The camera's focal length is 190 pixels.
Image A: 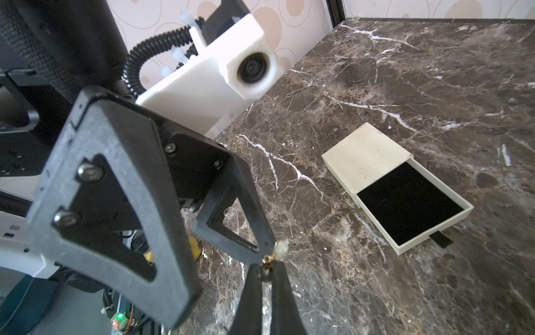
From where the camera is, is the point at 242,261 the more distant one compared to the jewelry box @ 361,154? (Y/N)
N

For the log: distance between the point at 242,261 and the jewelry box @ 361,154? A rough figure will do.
204 millimetres

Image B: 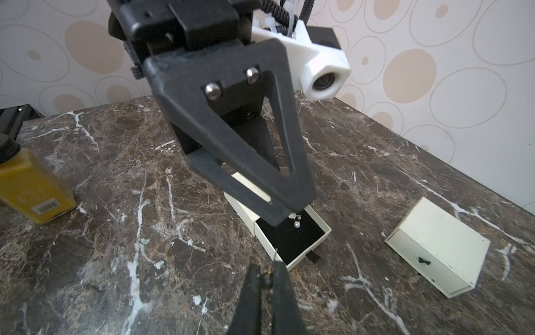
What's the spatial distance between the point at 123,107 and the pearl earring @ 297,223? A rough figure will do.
492 millimetres

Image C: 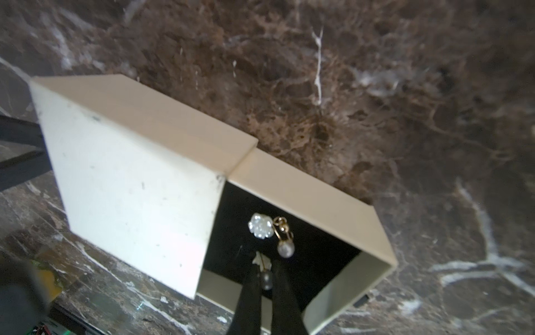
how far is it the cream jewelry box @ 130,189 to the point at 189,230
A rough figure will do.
29 millimetres

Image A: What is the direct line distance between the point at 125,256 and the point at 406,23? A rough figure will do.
567 millimetres

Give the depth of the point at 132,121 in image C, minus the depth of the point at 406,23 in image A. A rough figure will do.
-324 millimetres

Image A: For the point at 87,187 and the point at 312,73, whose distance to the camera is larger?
the point at 312,73

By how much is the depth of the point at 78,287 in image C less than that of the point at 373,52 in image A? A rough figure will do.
166 millimetres

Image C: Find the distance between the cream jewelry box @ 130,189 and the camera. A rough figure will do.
76 millimetres

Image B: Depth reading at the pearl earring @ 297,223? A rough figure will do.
243 millimetres

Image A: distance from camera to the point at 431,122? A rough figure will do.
261 millimetres

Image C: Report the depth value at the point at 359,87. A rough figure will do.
75 millimetres

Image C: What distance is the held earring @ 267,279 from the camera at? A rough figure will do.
88 millimetres

